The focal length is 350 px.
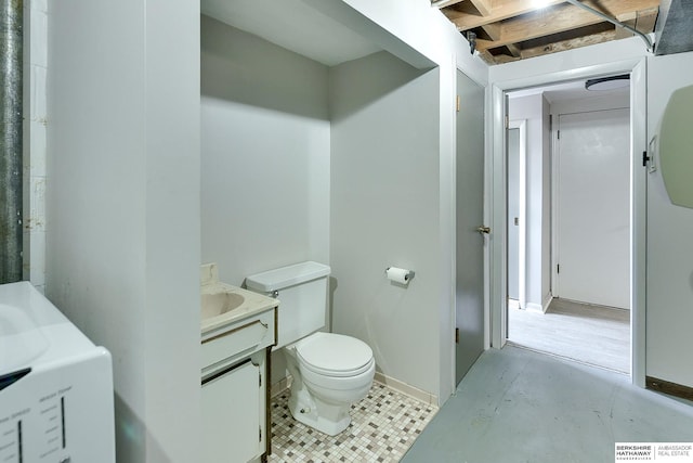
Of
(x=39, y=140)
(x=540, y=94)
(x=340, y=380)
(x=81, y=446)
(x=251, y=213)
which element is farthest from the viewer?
(x=540, y=94)

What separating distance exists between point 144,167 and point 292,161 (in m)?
1.48

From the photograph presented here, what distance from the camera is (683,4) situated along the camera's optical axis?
158cm

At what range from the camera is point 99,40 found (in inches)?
37.9

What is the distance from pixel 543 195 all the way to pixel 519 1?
2.29 meters

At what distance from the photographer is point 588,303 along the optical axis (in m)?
3.96

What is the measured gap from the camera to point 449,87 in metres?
2.10

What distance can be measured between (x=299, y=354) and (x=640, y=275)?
214 centimetres

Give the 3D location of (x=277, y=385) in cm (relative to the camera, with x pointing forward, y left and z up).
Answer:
(223, 44, -97)

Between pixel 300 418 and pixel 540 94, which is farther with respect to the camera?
pixel 540 94

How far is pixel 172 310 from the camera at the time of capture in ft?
2.91

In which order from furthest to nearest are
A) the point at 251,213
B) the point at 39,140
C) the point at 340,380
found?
1. the point at 251,213
2. the point at 340,380
3. the point at 39,140

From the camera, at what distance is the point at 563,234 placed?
159 inches

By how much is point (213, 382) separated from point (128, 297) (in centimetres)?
61

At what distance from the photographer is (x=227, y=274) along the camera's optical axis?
1.96 meters

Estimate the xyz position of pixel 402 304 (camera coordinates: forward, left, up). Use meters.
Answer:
(2.23, -0.35, -0.46)

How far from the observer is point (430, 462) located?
5.41 feet

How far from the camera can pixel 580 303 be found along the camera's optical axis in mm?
3996

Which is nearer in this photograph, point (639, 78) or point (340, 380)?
point (340, 380)

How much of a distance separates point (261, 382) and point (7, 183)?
45.1 inches

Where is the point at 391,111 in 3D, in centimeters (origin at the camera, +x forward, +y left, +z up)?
(221, -28, 75)

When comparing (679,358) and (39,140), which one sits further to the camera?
(679,358)

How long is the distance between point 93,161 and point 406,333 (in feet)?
6.06
